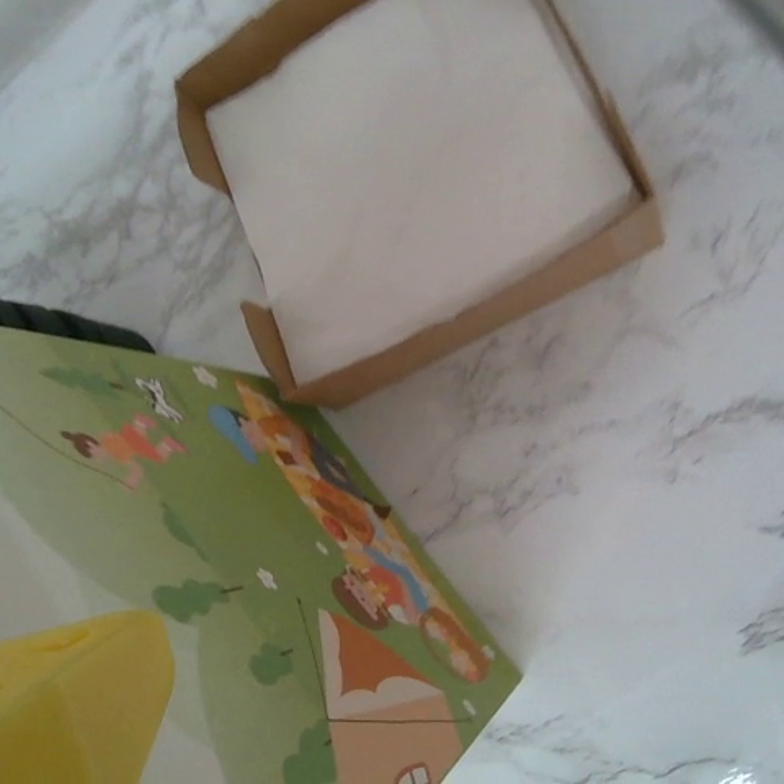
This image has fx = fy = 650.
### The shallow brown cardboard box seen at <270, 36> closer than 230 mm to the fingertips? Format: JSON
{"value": false}

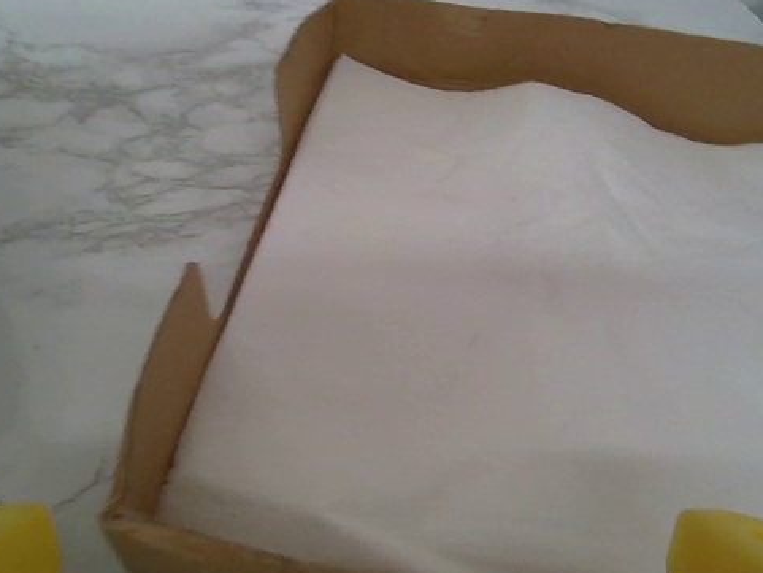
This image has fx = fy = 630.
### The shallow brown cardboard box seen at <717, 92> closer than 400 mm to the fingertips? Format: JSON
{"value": true}

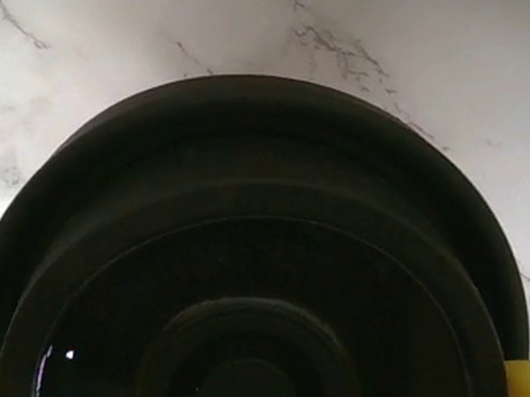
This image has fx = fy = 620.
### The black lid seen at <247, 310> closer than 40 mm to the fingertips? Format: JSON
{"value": true}

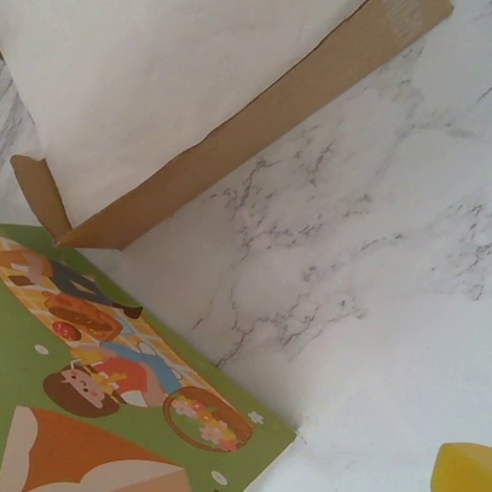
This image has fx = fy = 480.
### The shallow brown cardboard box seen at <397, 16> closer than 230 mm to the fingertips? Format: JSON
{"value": true}

